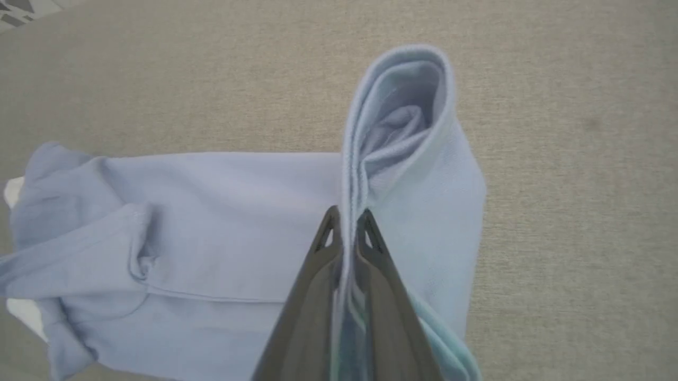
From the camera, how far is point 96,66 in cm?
approx. 28 cm
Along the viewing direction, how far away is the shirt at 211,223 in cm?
approx. 19 cm
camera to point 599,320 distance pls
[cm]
approx. 14 cm
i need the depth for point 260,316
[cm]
approx. 16 cm
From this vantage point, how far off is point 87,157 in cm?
approx. 22 cm
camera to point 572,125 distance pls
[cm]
approx. 16 cm
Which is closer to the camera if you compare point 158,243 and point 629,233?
point 629,233
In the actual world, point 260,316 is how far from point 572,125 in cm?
approx. 23 cm
